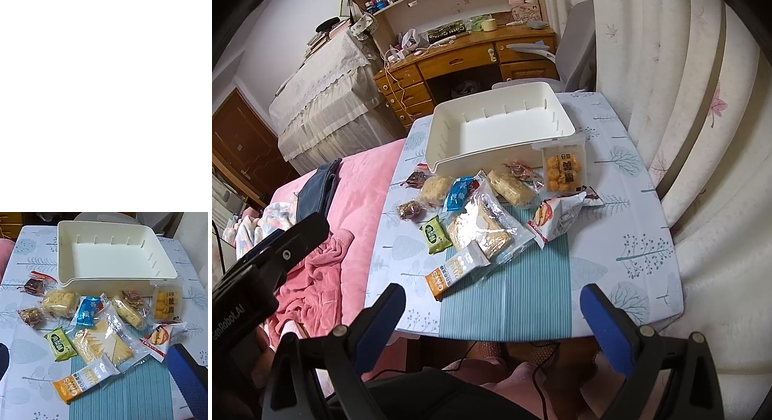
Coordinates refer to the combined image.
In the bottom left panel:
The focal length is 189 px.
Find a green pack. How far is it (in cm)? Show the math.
Pixel: (61, 344)
Endpoints: (53, 330), (67, 359)
Size in pixels = sqrt((67 - 53)**2 + (359 - 330)**2) = 32 px
Actual size ~ 7.2 cm
Depth = focal length * actual size / size in pixels = 189 * 7.2 / 32 = 42.5 cm
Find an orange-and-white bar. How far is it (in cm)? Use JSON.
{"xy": [84, 380], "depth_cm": 34.4}
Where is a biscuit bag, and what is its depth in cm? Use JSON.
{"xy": [166, 303], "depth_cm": 44.8}
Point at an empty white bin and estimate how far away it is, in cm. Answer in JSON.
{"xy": [114, 255], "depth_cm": 62.2}
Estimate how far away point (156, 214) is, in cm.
83.8
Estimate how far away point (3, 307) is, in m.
0.458
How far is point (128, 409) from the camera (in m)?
0.338
